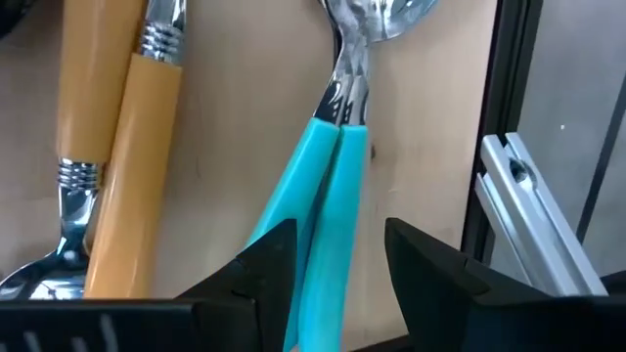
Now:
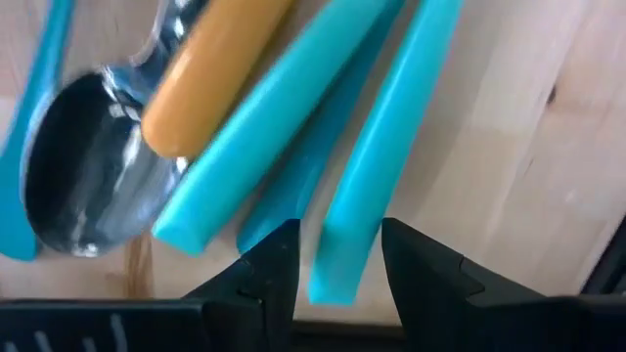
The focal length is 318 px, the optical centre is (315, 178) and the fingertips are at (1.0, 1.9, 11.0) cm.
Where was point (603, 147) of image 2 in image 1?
[426, 178]
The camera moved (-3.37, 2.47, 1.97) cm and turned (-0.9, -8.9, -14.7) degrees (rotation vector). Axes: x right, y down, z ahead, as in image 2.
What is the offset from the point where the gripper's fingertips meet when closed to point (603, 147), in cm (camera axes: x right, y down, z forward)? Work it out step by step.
In image 1: (426, 178)
Lens distortion: small
Corrected for the turn = (426, 178) rotated by (0.9, 8.9, 14.7) degrees = (481, 210)
Disparity in x = 481 - 603 = -122 px
Pixels from centre = 481 - 315 = 166 px
Depth = (focal length * move right - pixels from centre * move ahead) / disparity = (318 * (-3.37) - 166 * 1.97) / (-122) = (-1071.66 - 327.02) / (-122) = -1398.68 / (-122) = 11.5 cm
Right of the camera ~ 10.6 cm
Down from the camera ~ -1.1 cm
Offset = (right, down, depth) - fingertips = (10.6, -1.1, 11.5) - (1.0, 1.9, 11.0) = (9.6, -3.0, 0.5) cm
Would the fingertips close on that exact spot? no
